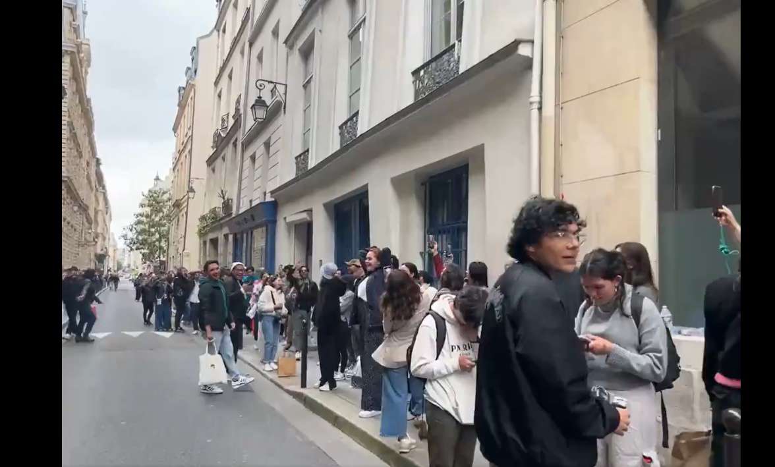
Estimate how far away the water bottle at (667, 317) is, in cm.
435.9
